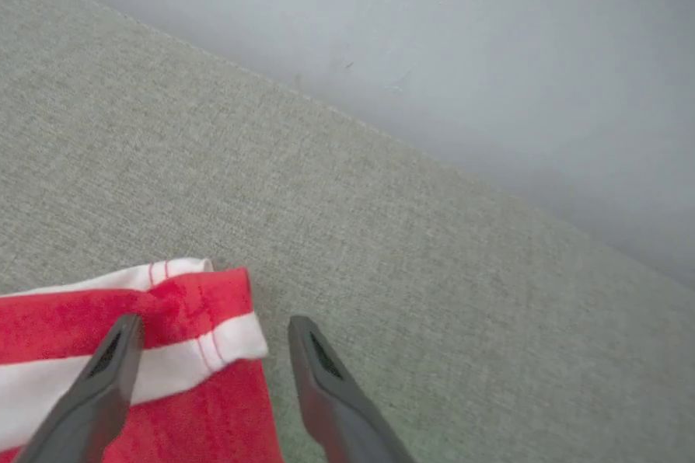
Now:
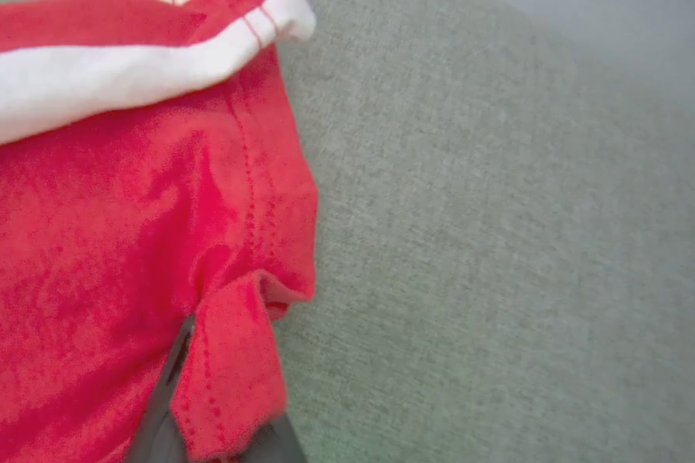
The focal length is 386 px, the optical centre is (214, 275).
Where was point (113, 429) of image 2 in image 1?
out of view
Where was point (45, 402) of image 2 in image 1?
out of view
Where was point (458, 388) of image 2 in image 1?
out of view
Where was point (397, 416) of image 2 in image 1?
out of view
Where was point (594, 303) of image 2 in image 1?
out of view
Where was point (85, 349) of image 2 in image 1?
out of view
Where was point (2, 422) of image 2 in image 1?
out of view
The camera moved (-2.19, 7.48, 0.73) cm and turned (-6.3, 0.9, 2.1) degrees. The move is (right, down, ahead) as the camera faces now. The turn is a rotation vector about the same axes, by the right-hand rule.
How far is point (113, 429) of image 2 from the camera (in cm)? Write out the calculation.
Match in image 1: out of view, so can't triangulate
Estimated depth ≈ 8.9 cm
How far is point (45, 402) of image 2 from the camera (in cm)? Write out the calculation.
Match in image 1: out of view, so can't triangulate
Estimated depth ≈ 8.7 cm
